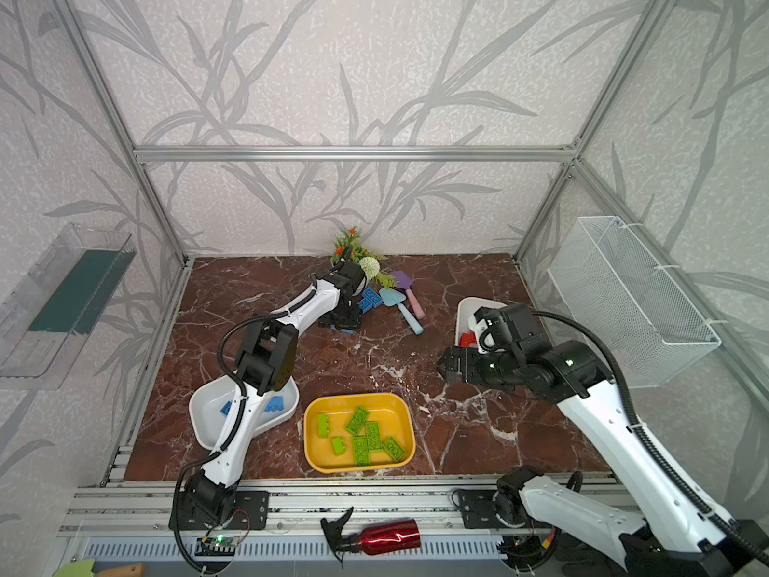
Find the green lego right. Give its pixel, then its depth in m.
(356, 421), 0.852 m
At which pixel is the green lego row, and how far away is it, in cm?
(338, 446), 81.0 cm
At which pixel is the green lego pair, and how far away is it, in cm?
(372, 442), 81.9 cm
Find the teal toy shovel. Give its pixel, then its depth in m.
(390, 297), 1.090 m
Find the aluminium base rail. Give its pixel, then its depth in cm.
(297, 508), 76.5 cm
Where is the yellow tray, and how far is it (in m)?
(344, 432), 0.846 m
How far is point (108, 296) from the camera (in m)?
0.711
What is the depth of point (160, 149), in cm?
95.3
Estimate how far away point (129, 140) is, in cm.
91.7
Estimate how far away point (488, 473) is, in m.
0.801
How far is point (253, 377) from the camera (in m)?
0.640
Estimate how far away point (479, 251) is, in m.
1.264
